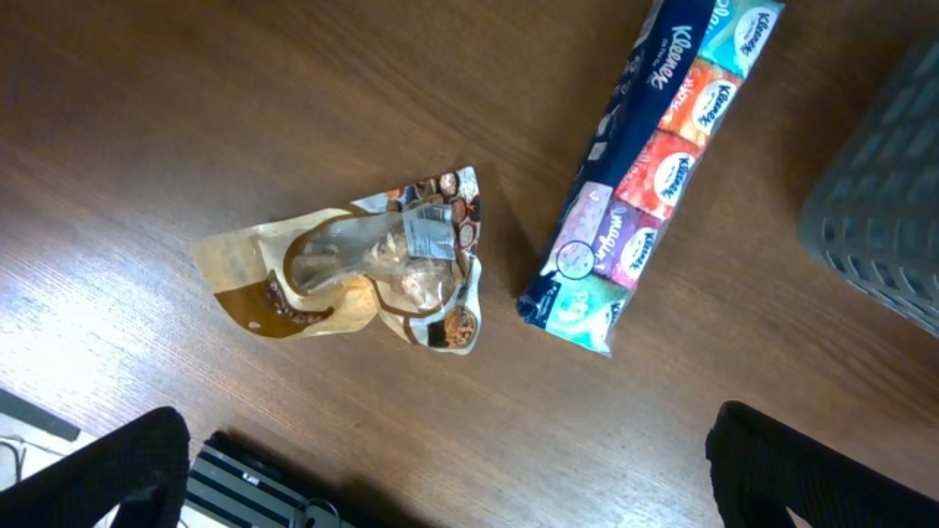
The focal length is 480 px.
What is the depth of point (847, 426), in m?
0.409
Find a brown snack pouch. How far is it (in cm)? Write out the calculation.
Pixel: (370, 257)
Edges: (238, 322), (475, 257)
Span in the image = sqrt((475 - 238)^2 + (322 - 257)^2) = 246 px
True span: about 17.6 cm
Distance from the camera = focal length * true span / span in the image = 480 * 17.6 / 246 = 34.3 cm
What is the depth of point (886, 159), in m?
0.311
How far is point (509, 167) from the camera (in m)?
0.381
